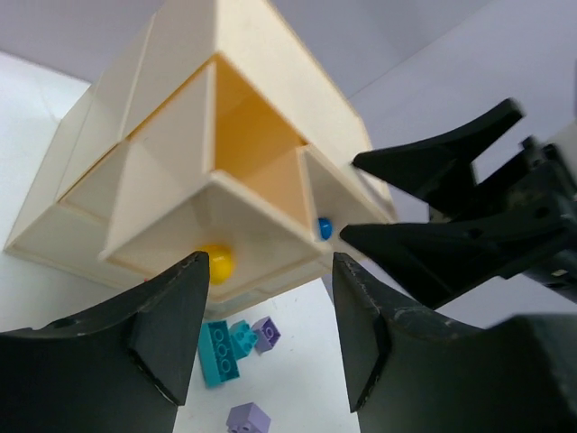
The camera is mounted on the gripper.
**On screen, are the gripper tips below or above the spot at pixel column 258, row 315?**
above

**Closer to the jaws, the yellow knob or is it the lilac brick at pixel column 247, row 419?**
yellow knob

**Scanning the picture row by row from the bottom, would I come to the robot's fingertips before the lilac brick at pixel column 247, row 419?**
no

